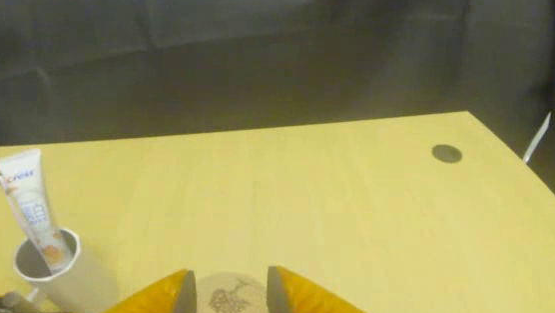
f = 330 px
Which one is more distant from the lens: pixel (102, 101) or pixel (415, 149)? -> Pixel (102, 101)
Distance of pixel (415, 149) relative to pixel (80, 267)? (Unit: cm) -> 51.4 centimeters
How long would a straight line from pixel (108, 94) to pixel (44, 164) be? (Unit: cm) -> 22.5 centimeters
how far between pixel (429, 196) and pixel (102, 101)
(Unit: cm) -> 66.9 centimeters
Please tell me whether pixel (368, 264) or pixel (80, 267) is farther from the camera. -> Pixel (368, 264)
